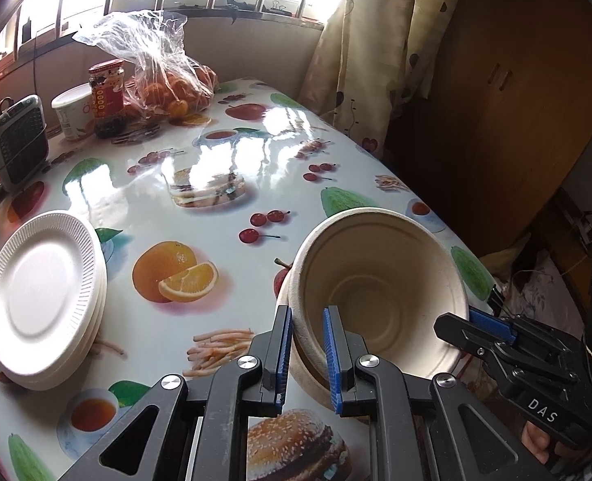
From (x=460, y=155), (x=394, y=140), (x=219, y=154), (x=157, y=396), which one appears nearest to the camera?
(x=157, y=396)

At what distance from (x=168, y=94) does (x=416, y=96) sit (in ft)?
3.033

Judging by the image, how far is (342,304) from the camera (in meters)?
0.177

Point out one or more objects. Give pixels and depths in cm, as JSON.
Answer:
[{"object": "fruit-print table", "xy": [226, 172], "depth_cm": 31.0}]

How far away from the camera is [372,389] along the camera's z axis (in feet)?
0.220

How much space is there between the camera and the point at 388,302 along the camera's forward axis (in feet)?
0.601

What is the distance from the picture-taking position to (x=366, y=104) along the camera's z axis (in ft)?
1.811

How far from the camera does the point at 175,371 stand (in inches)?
6.03

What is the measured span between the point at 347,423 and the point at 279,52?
2.790 ft

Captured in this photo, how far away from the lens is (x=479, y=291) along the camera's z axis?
27.5 cm

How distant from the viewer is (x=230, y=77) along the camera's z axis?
59.2 centimetres

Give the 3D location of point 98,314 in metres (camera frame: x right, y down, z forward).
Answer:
(-0.160, 0.057, 0.148)

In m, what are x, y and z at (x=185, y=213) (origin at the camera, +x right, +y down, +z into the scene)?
(-0.119, -0.029, 0.251)

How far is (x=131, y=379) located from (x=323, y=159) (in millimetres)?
371

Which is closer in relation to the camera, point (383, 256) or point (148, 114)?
point (383, 256)

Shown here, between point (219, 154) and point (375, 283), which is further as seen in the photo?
point (219, 154)

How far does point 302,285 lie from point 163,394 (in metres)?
0.095

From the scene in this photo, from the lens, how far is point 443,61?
682mm
